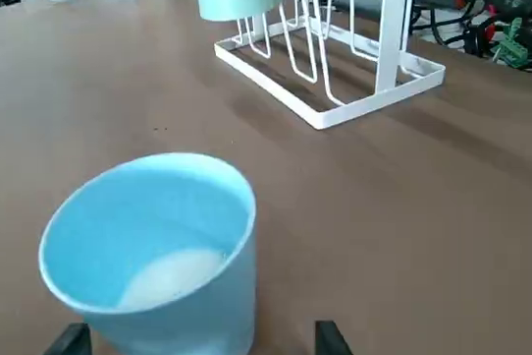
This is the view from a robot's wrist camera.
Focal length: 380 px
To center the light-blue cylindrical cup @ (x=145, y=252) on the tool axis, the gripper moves 0.030 metres left and 0.022 metres up.
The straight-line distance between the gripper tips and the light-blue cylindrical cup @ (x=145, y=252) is 0.047 metres.
